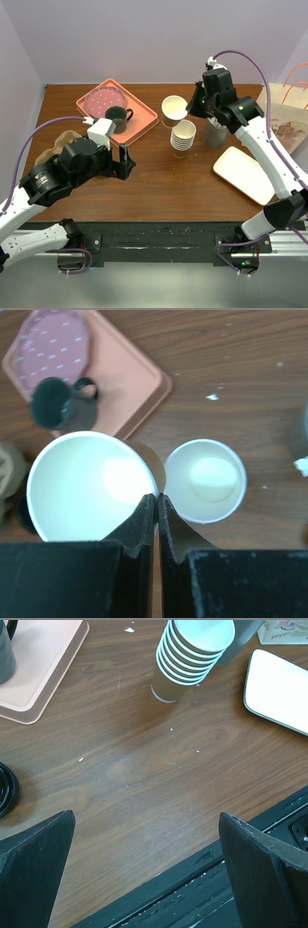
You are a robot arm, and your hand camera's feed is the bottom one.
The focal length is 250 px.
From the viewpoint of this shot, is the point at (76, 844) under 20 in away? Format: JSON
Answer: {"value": true}
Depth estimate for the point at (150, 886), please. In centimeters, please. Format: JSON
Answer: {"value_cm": 40.5}
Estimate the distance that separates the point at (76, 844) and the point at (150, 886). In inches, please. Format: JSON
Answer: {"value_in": 5.4}
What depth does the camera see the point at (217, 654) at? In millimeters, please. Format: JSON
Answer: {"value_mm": 334}
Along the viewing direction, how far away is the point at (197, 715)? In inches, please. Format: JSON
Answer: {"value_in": 19.4}
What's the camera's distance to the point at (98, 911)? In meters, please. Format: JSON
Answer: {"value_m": 0.379}
